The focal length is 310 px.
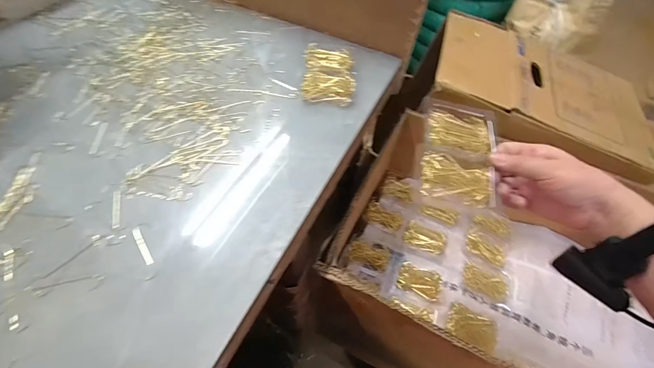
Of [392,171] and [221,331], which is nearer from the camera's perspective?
[221,331]

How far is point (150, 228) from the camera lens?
1.055 feet

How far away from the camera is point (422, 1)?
450mm

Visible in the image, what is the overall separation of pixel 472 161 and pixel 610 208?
12.6 cm

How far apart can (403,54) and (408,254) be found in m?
0.348

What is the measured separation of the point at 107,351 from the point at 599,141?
0.813 meters

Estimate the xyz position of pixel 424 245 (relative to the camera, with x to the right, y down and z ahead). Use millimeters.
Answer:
(175, 110, 566)

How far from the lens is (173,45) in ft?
1.665

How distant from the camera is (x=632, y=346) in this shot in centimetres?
49.7

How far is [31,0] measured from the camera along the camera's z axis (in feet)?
1.826

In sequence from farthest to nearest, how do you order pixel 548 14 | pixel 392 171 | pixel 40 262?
pixel 548 14
pixel 392 171
pixel 40 262

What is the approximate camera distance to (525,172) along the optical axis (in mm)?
327

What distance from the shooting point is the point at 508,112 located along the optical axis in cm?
59.4

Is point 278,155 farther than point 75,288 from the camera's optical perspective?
Yes

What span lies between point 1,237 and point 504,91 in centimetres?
77.1

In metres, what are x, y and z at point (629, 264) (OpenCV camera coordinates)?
(0.280, 0.074, 0.291)

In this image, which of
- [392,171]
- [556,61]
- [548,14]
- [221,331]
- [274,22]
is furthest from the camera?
[548,14]

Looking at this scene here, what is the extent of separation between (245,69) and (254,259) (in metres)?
0.311

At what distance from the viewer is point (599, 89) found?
0.708 metres

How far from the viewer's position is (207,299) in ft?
0.940

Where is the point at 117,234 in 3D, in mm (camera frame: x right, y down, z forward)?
(-211, 51, 317)

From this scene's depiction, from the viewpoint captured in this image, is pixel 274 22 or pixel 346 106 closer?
pixel 346 106

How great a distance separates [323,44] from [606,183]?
0.411 meters
